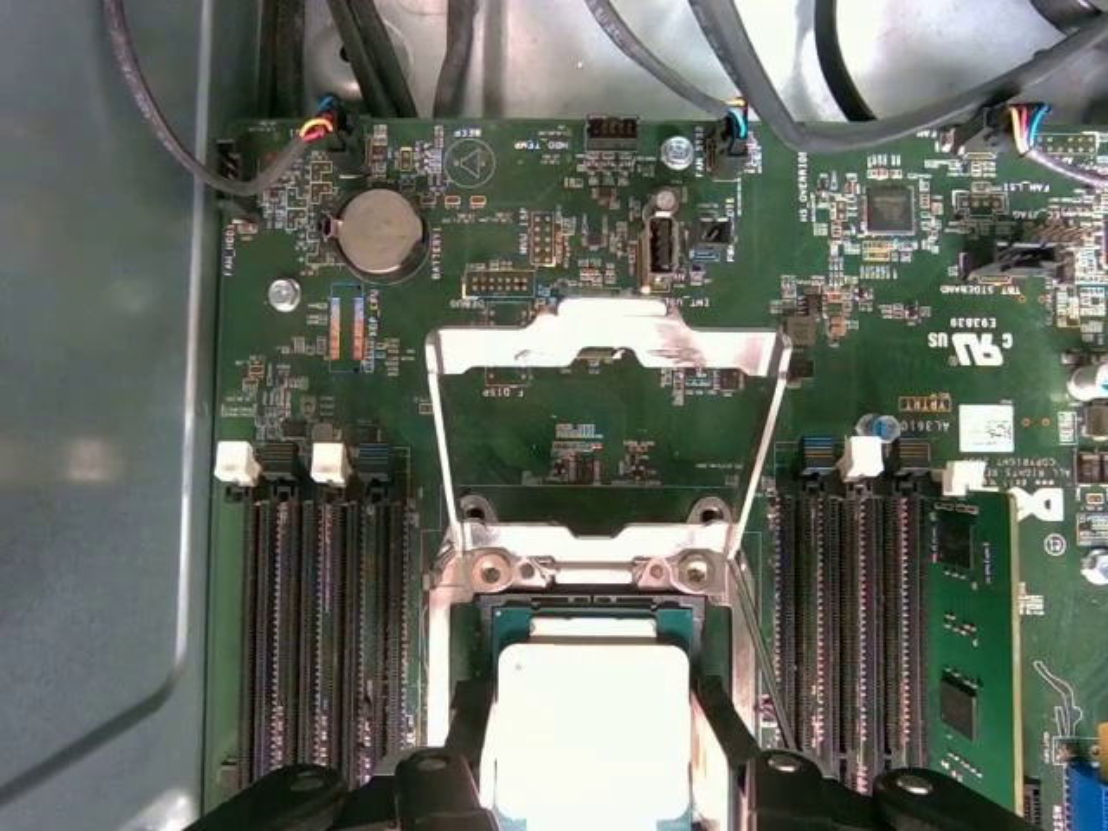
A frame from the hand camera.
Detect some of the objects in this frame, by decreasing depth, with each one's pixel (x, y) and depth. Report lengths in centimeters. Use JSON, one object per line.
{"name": "gray cable", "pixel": [456, 87], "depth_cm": 18.2}
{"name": "black memory slot", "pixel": [788, 515], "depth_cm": 16.0}
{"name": "black memory slot", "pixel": [392, 568], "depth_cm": 16.0}
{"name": "black memory slot", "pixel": [845, 554], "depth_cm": 15.8}
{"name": "black memory slot", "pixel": [352, 682], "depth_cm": 15.8}
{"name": "black memory slot", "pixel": [248, 762], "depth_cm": 15.8}
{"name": "metal CPU socket bracket", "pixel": [478, 554], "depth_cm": 15.7}
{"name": "black memory slot", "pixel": [264, 677], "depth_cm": 15.7}
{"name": "black memory slot", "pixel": [871, 598], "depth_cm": 15.7}
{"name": "black memory slot", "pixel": [894, 644], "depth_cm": 15.6}
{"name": "black memory slot", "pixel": [918, 554], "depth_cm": 15.6}
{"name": "green motherboard", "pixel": [928, 511], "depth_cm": 15.4}
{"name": "gray cable", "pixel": [771, 106], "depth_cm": 13.9}
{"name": "gray cable", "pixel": [660, 71], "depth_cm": 12.4}

